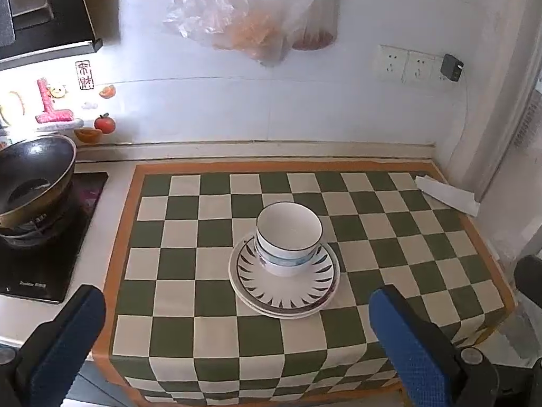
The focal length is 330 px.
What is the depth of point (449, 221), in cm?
70.4
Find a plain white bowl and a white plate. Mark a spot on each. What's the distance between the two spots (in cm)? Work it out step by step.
Plain white bowl: at (290, 230), depth ≈ 53.8 cm
White plate: at (296, 296), depth ≈ 54.2 cm
Offset in the image plane ≈ 12.0 cm
Depth offset = 54.2 − 53.8 = 0.4 cm
Total distance = √(offset in the image plane² + depth offset²) = √(12.0² + 0.4²) = 12.0 cm
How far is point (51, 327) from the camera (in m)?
0.081
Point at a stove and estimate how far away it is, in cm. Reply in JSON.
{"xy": [29, 263], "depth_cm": 58.3}
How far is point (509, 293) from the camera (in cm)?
53.1
